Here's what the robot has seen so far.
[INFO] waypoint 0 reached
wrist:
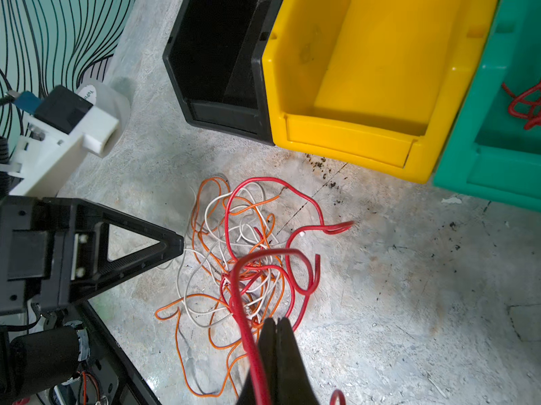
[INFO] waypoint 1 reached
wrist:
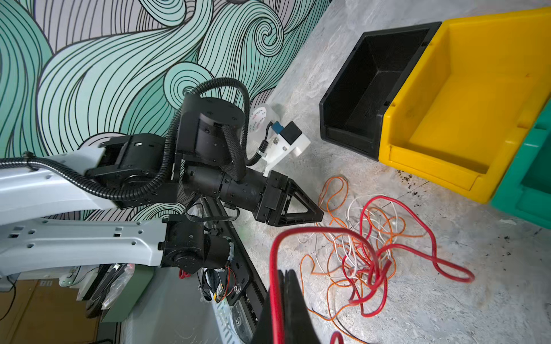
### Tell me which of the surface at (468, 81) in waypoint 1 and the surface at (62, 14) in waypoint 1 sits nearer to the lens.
The surface at (468, 81) in waypoint 1.

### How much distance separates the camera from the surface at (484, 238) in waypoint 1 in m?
Around 0.21 m.

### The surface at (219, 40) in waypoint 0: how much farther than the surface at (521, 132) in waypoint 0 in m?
Around 0.11 m.

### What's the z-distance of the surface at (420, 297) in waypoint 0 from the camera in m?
Around 0.16 m.

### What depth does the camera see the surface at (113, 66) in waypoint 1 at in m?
Around 0.46 m.

